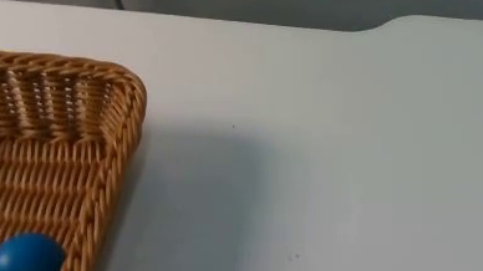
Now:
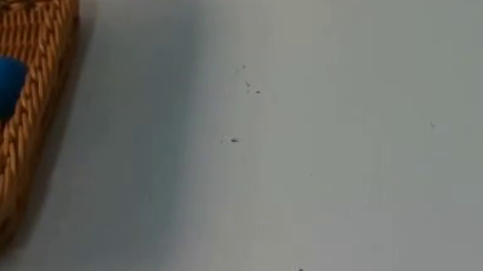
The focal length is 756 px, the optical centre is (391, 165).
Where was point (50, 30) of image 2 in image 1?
[89, 214]
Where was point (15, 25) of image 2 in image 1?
[55, 161]
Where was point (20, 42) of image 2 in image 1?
[57, 186]
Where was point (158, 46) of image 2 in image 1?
[207, 209]
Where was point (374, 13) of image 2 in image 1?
[448, 202]
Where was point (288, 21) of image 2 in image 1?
[352, 197]
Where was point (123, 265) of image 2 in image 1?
out of view
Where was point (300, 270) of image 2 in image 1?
out of view
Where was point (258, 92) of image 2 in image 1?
out of view
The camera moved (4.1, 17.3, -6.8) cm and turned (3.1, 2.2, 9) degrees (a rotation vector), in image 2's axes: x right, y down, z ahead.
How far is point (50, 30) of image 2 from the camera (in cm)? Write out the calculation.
Match in image 1: (89, 214)
Lens distortion: small
With the camera's turn undone = (89, 214) rotated by (-3.1, -2.2, -9) degrees = (68, 306)
Parallax in y = 306 - 30 = 276 px
Pixels from centre = 306 - 165 = 141 px
Depth = (focal length * move down - pixels from centre * move ahead) / parallax = (756 * 17.3 - 141 * (-6.8)) / 276 = (13078.8 - (-958.8)) / 276 = 14037.6 / 276 = 50.9 cm
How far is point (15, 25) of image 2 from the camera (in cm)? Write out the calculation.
Match in image 1: (55, 161)
Lens distortion: too large to triangulate
Depth ≈ 59.5 cm
